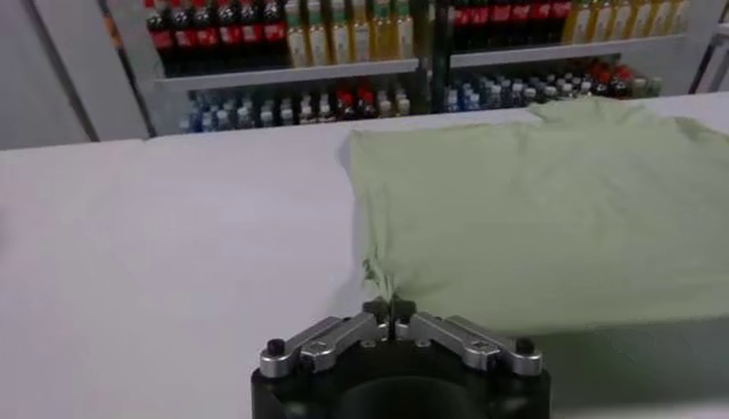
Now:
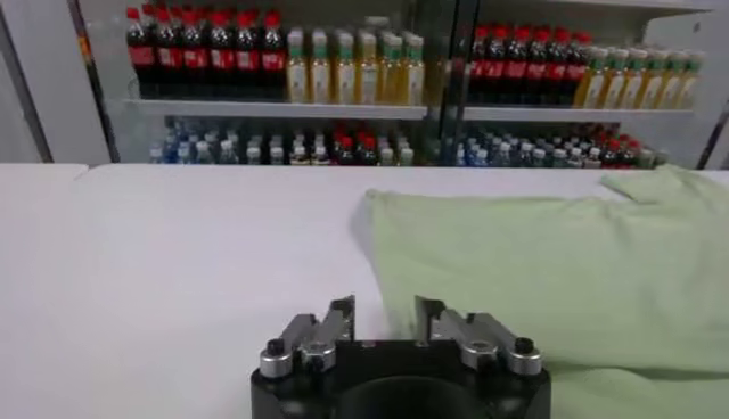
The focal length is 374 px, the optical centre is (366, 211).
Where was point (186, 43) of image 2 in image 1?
[197, 24]
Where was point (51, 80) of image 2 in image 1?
[86, 66]
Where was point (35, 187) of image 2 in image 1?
[113, 156]
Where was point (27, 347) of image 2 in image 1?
[138, 241]
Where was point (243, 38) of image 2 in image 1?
[245, 13]
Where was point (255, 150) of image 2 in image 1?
[268, 114]
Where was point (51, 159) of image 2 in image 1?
[97, 138]
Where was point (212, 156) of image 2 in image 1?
[231, 123]
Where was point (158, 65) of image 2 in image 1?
[177, 46]
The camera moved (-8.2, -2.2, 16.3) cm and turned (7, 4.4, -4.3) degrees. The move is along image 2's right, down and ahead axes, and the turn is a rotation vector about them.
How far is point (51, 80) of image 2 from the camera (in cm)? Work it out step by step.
In image 1: (86, 66)
Lens distortion: small
With the camera's turn undone = (86, 66) rotated by (-7, -4.4, 4.3) degrees = (63, 88)
Parallax in x = 63 − 51 = 12 px
Pixels from centre = 63 − 366 = -303 px
Depth = (focal length × move right − pixels from centre × move ahead) / parallax = (374 × (-8.2) − (-303) × 16.3) / 12 = (-3066.8 − (-4938.9)) / 12 = 1872.1 / 12 = 156.0 cm
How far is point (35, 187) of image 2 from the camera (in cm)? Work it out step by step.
In image 1: (113, 156)
Lens distortion: small
With the camera's turn undone = (113, 156) rotated by (-7, -4.4, 4.3) degrees = (76, 180)
Parallax in x = 76 − 35 = 41 px
Pixels from centre = 76 − 366 = -290 px
Depth = (focal length × move right − pixels from centre × move ahead) / parallax = (374 × (-8.2) − (-290) × 16.3) / 41 = (-3066.8 − (-4727)) / 41 = 1660.2 / 41 = 40.5 cm
